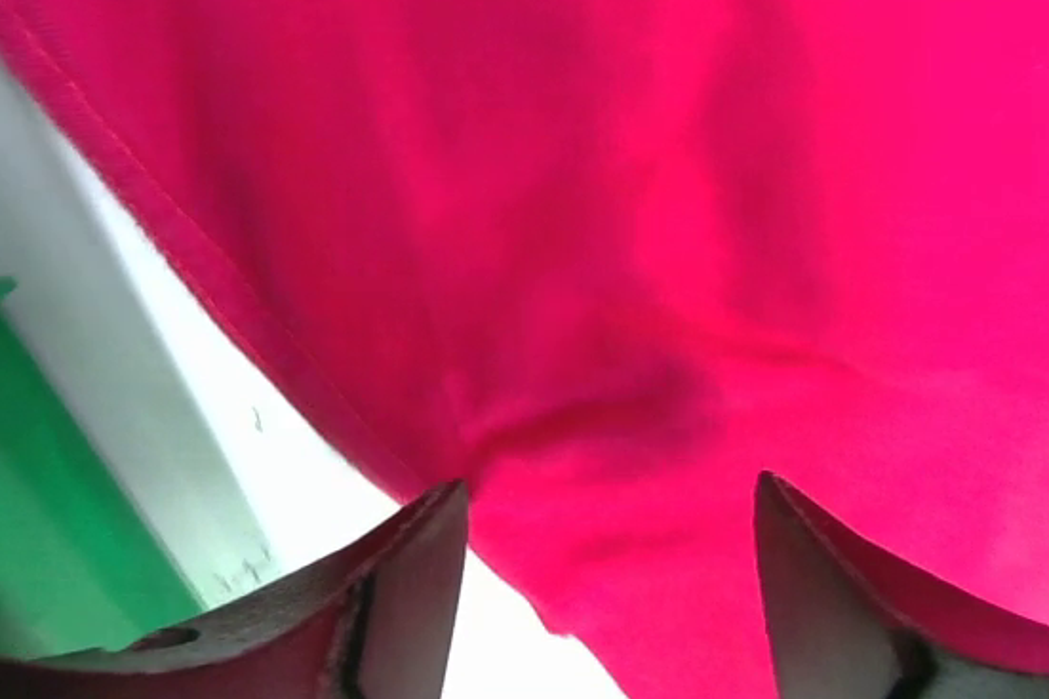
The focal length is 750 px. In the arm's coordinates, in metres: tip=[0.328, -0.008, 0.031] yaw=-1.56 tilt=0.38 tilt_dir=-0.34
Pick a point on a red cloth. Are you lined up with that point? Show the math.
Red cloth: at (598, 231)
Going straight down, the gripper lands at: (598, 453)
Gap right in the picture: about 0.001 m
Gap up in the picture: about 0.050 m
Picture right, in the arm's axes = (cos(yaw), sin(yaw)) = (cos(-1.56), sin(-1.56)) = (0.011, -1.000)
Picture up, in the arm's axes = (-sin(yaw), cos(yaw)) = (1.000, 0.011)
Move = gap right * picture right + gap up * picture up = 0.001 * (0.011, -1.000) + 0.050 * (1.000, 0.011) = (0.050, 0.000) m
New position = tip + move = (0.328, -0.008) + (0.050, 0.000) = (0.378, -0.008) m
Length of the move = sqrt(0.050^2 + 0.000^2) = 0.050 m
Lined up (within 0.02 m)? 0.050 >= 0.02, so no
